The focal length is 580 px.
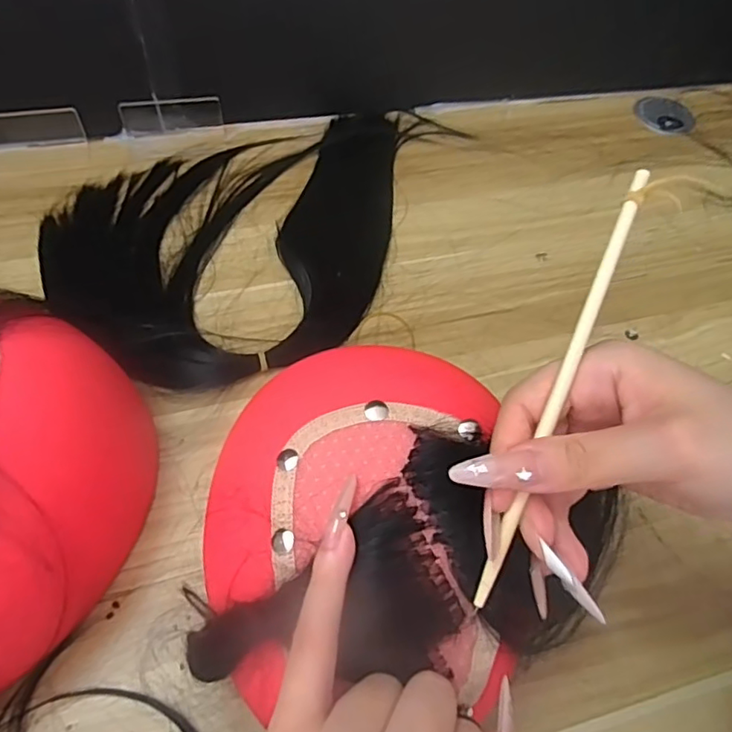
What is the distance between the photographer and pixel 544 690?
296mm

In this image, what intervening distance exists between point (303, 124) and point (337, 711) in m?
0.475

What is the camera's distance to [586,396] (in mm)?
222

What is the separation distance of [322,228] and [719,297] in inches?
12.33

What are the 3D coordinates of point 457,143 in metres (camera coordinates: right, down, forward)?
(0.083, -0.203, 0.532)

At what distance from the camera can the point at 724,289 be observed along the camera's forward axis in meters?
0.458

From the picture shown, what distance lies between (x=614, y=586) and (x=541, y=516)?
0.155 meters

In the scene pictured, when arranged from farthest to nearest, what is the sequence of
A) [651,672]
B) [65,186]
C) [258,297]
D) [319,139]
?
1. [319,139]
2. [65,186]
3. [258,297]
4. [651,672]

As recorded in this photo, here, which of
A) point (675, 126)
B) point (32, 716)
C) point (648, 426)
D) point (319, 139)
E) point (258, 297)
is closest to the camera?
point (648, 426)

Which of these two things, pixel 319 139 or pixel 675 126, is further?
pixel 675 126

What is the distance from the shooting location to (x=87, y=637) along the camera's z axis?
300 mm

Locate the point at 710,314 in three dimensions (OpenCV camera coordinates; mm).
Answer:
(263, -39, 445)

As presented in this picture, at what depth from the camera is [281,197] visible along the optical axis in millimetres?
471

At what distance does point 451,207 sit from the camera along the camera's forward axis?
1.590 ft

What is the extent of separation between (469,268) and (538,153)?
168mm

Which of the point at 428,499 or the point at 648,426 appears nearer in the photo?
the point at 648,426

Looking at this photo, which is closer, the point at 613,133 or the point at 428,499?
the point at 428,499

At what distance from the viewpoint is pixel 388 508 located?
0.722ft

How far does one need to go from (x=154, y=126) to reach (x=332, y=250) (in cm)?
20.3

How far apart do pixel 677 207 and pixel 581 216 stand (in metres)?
0.085

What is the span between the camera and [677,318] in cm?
44.1

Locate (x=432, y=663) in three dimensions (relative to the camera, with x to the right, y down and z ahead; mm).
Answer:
(24, 109, 213)

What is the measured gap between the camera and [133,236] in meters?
0.443
